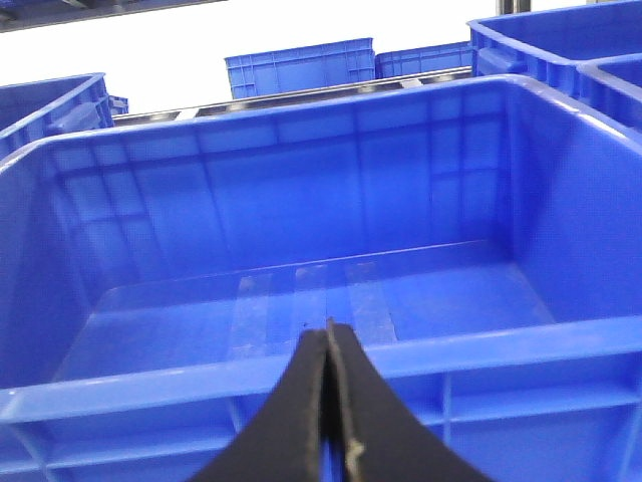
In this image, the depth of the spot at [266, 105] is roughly 1.023 m.
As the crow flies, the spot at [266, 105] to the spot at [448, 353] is 0.935 m.
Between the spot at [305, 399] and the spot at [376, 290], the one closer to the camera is the spot at [305, 399].
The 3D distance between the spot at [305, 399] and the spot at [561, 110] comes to 0.320 m.
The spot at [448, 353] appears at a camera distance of 0.152 m.
